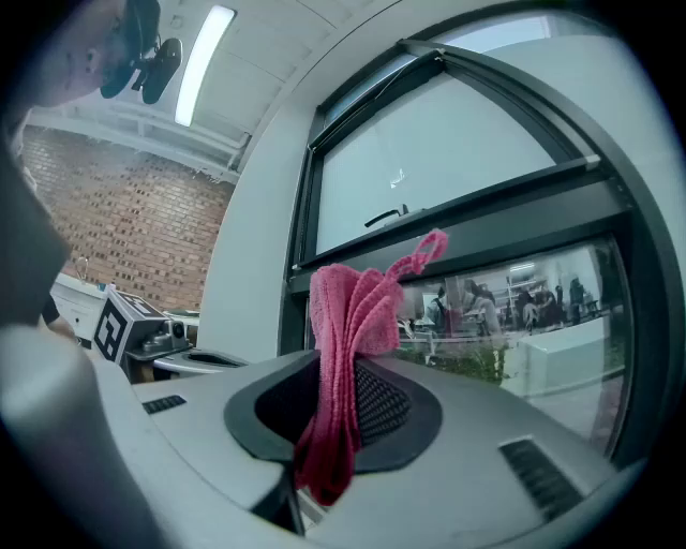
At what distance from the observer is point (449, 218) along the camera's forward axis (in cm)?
26.9

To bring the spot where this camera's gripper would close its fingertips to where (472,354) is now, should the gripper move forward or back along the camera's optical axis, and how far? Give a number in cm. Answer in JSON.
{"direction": "forward", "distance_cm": 14.3}

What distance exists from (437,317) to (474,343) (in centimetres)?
9.4

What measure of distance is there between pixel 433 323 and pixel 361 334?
0.307m

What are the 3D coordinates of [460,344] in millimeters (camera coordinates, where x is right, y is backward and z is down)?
(248, -272, 151)

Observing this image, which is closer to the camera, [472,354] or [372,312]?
[372,312]

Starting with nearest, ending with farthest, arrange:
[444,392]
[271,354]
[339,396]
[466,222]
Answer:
1. [444,392]
2. [339,396]
3. [466,222]
4. [271,354]

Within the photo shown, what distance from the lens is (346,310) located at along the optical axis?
0.342 feet

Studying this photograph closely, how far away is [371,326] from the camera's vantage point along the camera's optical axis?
10.0 centimetres

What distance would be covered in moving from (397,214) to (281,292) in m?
0.495

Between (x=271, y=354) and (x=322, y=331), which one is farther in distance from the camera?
(x=271, y=354)

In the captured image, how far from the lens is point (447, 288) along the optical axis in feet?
1.030

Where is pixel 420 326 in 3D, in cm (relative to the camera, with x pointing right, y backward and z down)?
(18.6, -34.2, 12.7)

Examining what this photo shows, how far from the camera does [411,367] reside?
0.074m

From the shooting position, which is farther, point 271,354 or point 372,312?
point 271,354

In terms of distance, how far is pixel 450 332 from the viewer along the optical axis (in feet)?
0.958

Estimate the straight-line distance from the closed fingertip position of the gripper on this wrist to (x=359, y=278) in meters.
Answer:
0.053

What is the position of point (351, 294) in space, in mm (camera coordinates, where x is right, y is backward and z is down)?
(7, -108, 15)

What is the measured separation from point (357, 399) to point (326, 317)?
56mm

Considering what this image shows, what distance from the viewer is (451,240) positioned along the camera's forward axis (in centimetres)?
24.7

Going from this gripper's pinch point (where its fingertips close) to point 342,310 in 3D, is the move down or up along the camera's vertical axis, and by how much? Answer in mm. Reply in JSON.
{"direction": "up", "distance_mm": 28}

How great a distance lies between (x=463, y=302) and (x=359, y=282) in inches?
11.96

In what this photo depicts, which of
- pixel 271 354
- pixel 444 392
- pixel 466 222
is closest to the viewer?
pixel 444 392

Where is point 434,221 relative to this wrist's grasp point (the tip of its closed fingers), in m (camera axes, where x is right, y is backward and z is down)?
(0.196, -0.183, -0.154)

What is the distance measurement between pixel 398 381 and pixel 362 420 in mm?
47

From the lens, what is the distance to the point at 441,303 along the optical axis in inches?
12.55

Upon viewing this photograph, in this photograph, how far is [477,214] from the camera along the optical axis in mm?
230
